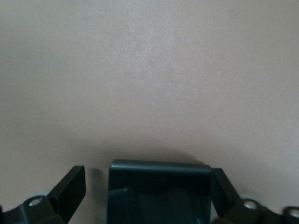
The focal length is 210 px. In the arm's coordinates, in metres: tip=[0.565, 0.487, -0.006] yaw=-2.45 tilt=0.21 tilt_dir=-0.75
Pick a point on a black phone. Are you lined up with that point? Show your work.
Black phone: at (159, 190)
Spot straight below the gripper: (149, 172)
Gap right in the picture ≈ 0.008 m
Gap up in the picture ≈ -0.007 m
Picture right, in the arm's axes = (cos(yaw), sin(yaw)) = (cos(-2.45), sin(-2.45)) = (-0.770, -0.638)
Picture up, in the arm's axes = (-sin(yaw), cos(yaw)) = (0.638, -0.770)
Move = gap right * picture right + gap up * picture up = 0.008 * (-0.770, -0.638) + (-0.007) * (0.638, -0.770) = (-0.011, 0.000) m
Goal = tip + move = (0.565, 0.487) + (-0.011, 0.000) = (0.554, 0.487) m
Length of the move = sqrt((-0.011)^2 + 0.000^2) = 0.011 m
Lined up (within 0.02 m)? 0.011 < 0.02, so yes
